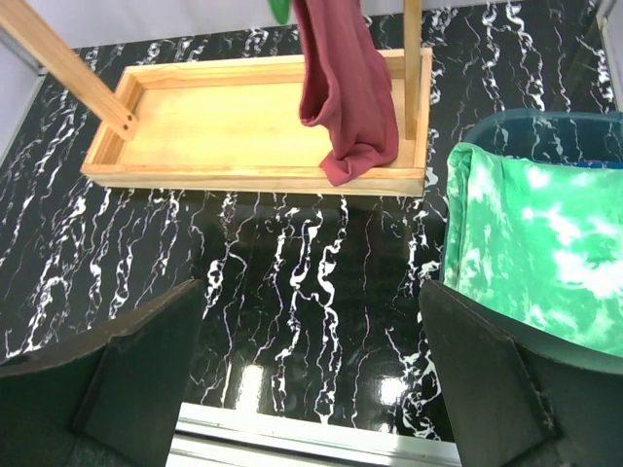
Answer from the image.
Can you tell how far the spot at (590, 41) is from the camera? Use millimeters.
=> 591 millimeters
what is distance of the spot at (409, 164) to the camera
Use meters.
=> 0.563 meters
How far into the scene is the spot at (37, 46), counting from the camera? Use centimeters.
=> 52.8 centimeters
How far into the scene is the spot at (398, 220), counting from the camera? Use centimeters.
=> 54.3 centimeters
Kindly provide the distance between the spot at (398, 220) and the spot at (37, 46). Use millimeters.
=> 564 millimeters
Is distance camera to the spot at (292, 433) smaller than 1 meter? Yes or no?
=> Yes
